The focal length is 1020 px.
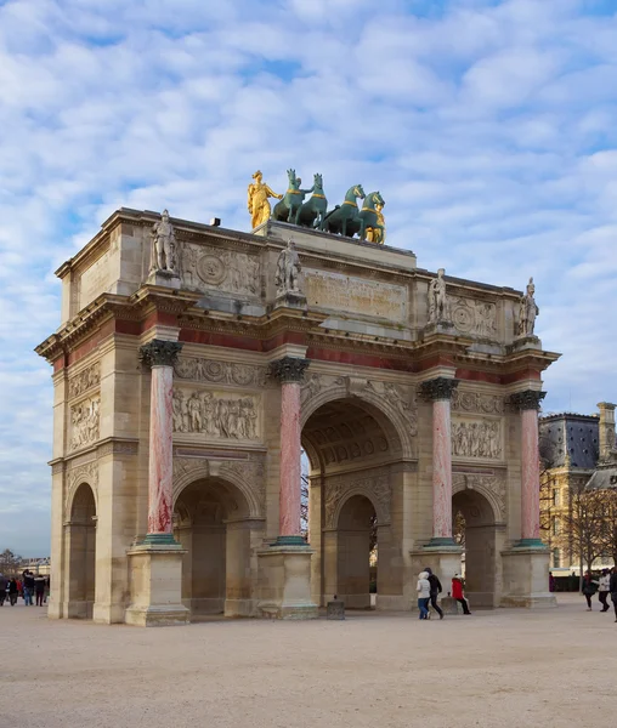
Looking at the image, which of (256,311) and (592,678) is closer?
(592,678)

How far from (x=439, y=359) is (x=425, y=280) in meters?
3.42

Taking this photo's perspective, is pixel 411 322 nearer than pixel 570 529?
Yes

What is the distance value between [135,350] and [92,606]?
896 cm

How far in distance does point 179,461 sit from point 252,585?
4548 millimetres

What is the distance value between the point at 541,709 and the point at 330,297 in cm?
2415

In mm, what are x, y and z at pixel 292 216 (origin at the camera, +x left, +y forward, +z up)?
(590, 36844, 5314)

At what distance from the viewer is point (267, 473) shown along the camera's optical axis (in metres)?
32.5

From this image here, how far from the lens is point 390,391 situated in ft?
117

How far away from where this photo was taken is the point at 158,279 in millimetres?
29984

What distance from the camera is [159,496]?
2914 centimetres

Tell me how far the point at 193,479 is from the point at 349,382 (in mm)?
6595

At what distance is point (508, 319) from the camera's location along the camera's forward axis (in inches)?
1544

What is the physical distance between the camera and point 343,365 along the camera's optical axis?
3456 centimetres

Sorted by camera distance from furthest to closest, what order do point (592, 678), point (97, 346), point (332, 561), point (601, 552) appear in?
point (601, 552), point (332, 561), point (97, 346), point (592, 678)

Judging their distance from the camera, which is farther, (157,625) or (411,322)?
(411,322)

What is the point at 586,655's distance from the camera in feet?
58.0

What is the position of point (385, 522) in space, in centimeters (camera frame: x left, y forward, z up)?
(-272, 3612, -560)

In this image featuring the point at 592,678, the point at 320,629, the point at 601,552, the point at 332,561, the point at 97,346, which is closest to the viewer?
the point at 592,678

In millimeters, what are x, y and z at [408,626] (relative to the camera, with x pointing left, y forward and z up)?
(-2554, 26078, -6702)

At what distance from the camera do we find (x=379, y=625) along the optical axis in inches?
1058

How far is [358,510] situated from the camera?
39.5 metres

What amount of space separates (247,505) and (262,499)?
0.54 metres
